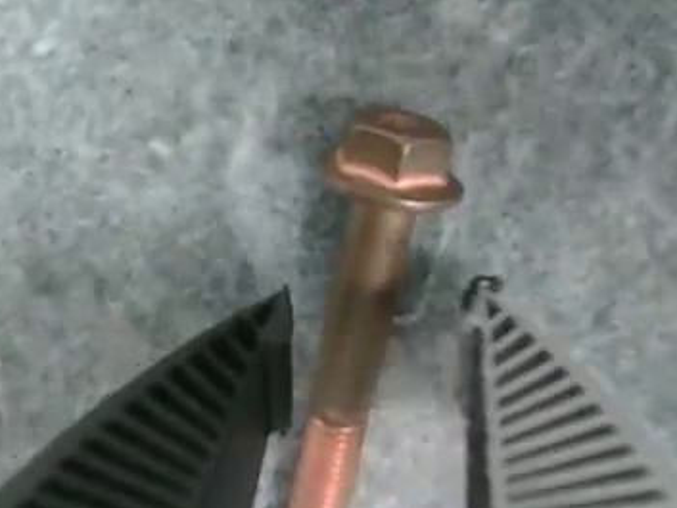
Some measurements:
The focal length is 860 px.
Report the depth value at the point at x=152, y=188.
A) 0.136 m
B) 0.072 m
A

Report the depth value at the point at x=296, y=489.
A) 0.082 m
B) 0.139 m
B

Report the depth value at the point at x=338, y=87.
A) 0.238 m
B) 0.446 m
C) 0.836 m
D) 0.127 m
D

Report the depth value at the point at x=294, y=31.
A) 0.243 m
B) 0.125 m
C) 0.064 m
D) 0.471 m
B

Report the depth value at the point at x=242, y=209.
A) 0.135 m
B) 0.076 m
A

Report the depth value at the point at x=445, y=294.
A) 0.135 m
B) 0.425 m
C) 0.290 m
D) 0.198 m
A

